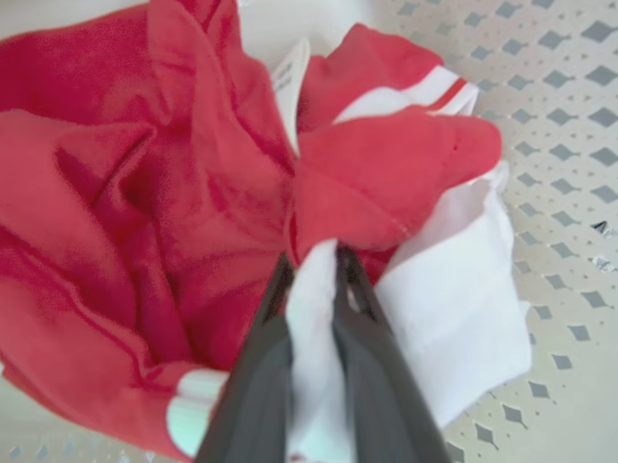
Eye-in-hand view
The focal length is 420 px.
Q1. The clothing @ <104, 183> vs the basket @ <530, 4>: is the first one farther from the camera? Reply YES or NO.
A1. YES

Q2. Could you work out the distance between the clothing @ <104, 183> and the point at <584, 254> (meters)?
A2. 0.164 meters

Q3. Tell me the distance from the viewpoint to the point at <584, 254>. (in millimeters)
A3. 135 millimeters

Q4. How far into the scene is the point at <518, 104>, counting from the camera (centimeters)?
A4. 13.6 centimeters

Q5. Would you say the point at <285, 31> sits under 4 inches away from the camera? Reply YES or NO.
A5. NO

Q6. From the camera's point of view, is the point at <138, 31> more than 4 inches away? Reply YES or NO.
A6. YES

